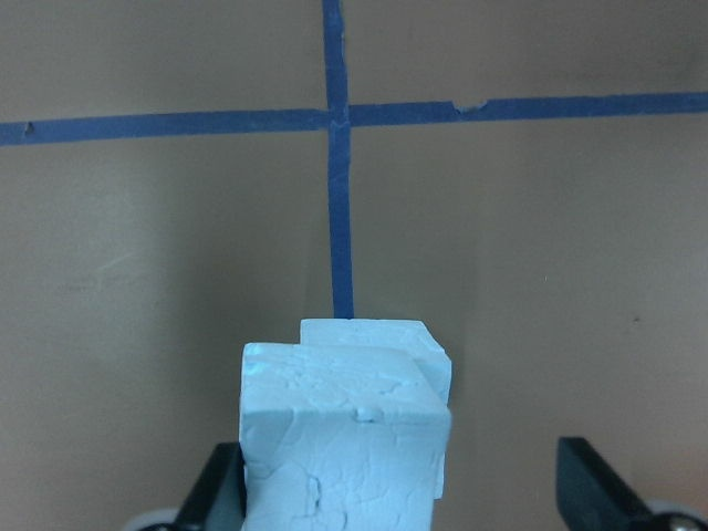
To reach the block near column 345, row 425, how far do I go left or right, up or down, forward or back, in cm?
1.6 centimeters left; 1.4 centimeters up; 1.2 centimeters back
